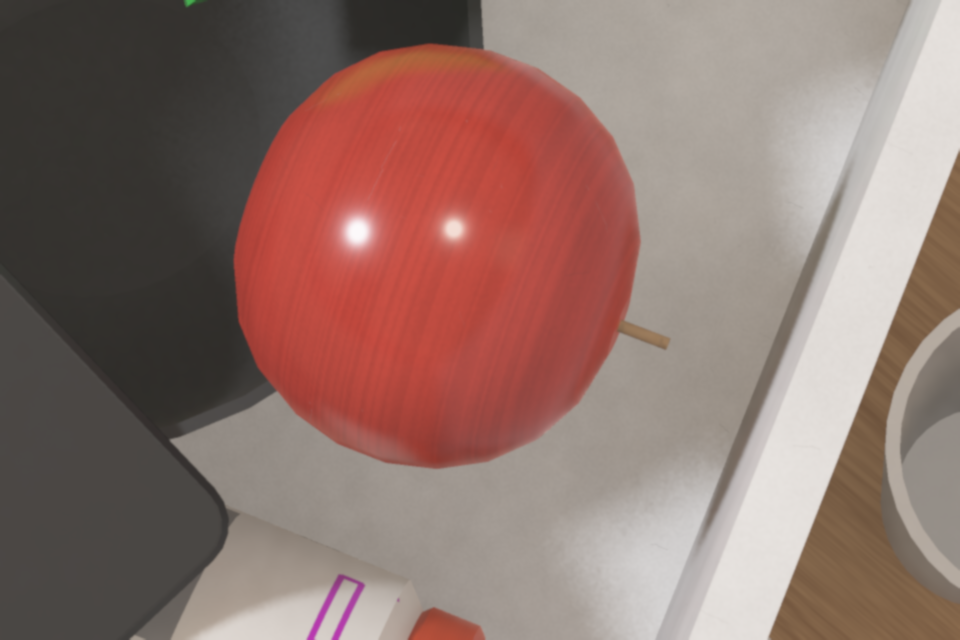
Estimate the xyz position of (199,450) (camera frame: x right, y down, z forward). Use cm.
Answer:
(-6.6, 3.1, 80.6)

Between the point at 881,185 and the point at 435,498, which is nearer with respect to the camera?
the point at 881,185

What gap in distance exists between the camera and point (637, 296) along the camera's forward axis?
0.81 meters

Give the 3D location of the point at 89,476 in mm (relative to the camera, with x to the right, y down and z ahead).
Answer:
(-79, 32, 699)

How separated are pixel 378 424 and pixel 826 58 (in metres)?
0.21

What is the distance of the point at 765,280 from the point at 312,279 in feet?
0.64

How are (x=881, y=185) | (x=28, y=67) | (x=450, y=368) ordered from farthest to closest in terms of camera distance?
1. (x=28, y=67)
2. (x=450, y=368)
3. (x=881, y=185)

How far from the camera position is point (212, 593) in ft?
2.36

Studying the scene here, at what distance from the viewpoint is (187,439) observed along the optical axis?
80.6 cm

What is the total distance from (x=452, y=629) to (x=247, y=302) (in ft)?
0.36

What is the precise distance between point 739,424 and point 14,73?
187mm

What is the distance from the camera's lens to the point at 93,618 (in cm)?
70.1

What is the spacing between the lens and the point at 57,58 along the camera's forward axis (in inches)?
31.12

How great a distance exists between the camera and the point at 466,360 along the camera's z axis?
642 millimetres

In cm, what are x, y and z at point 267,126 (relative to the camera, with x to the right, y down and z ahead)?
(-4.8, -4.4, 78.1)

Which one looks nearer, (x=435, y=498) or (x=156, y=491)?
(x=156, y=491)

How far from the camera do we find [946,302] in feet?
2.68

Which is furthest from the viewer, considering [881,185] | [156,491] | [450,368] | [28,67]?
[28,67]

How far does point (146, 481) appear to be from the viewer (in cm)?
70.1

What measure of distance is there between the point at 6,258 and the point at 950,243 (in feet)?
0.73

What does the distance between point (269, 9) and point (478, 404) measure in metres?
0.17

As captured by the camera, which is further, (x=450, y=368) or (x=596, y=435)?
(x=596, y=435)

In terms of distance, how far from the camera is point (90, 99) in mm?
786
